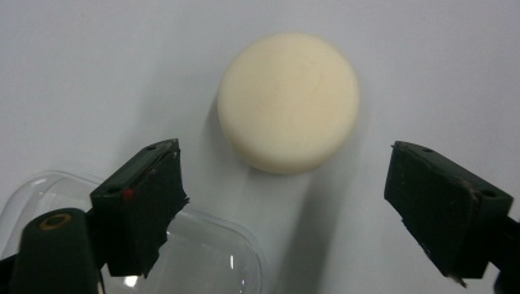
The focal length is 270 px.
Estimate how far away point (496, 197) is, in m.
0.062
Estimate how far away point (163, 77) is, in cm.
16.2
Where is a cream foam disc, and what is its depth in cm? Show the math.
Position in the image: (288, 102)
Edges: (235, 146), (344, 56)
Span in pixels = √((344 − 235)² + (146 − 56)²) = 141 px
Real span ≈ 6.3 cm
Depth = focal length × real span / span in pixels = 270 × 6.3 / 141 = 12.1 cm
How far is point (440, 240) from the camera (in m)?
0.071
